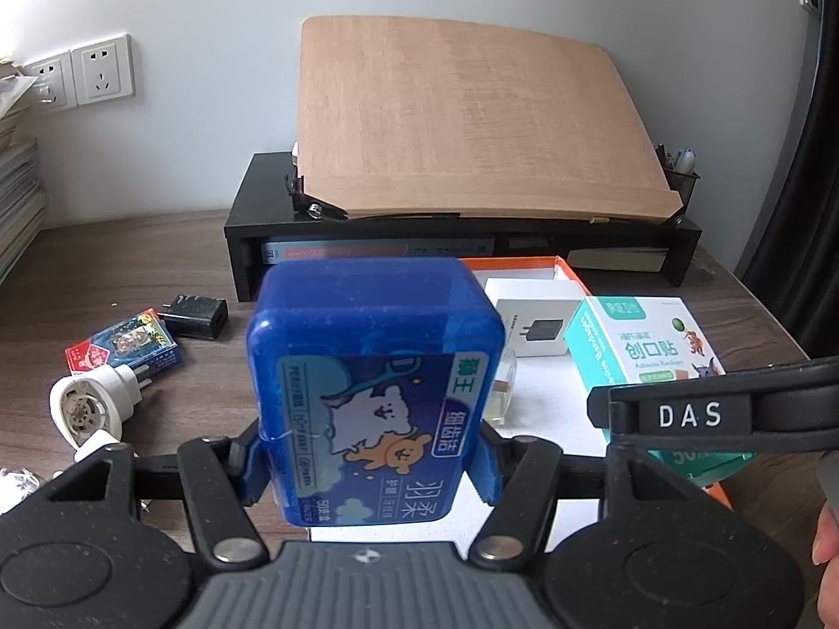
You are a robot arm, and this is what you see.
the blue plastic floss box width, estimated: 5.4 centimeters
est. distance the blue plastic floss box at column 373, row 359 to the black adapter at column 188, row 316: 28.9 centimeters
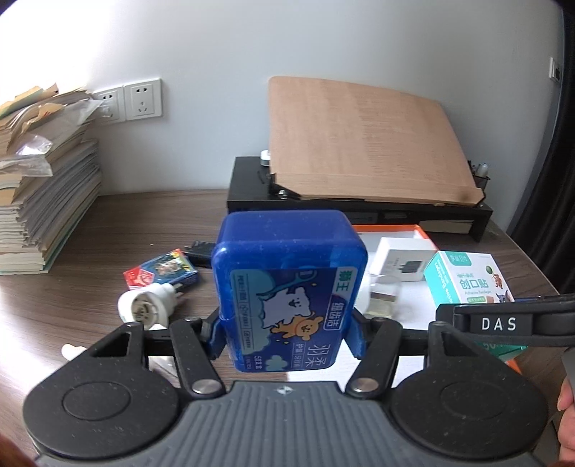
the blue plastic box width, estimated: 5.4 centimeters
